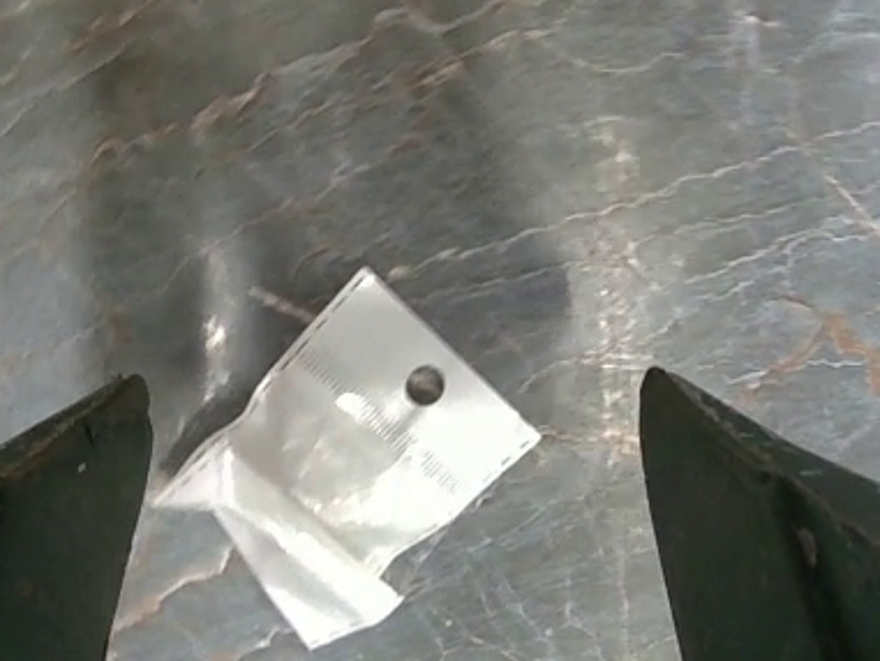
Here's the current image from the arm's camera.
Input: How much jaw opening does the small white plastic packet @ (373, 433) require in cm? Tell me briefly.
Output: To fit around the small white plastic packet @ (373, 433), the fingers should spread 6 cm.
